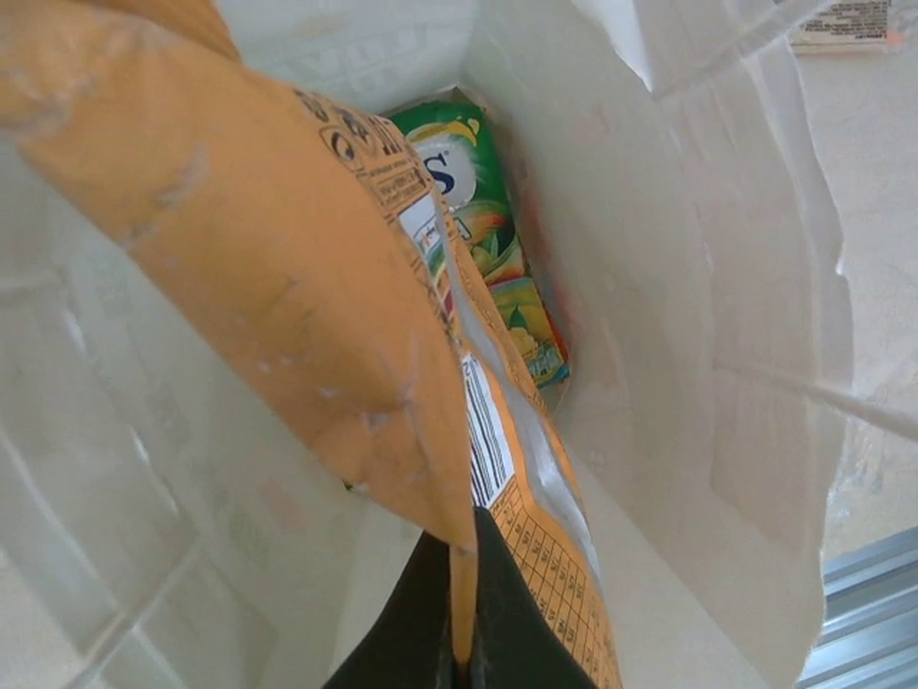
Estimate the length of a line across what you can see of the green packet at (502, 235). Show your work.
True span ≈ 15.0 cm
Endpoints: (430, 102), (566, 352)
Apparent span = √((566 − 430)² + (352 − 102)²) = 285 px
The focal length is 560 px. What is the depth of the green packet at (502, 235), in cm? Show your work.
Depth = focal length × true span / apparent span = 560 × 15.0 / 285 = 29.5 cm
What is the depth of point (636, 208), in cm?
18.4
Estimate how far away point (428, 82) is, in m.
0.273
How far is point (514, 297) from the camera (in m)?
0.285
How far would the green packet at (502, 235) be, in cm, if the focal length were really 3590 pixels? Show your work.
Depth = focal length × true span / apparent span = 3590 × 15.0 / 285 = 188.9 cm
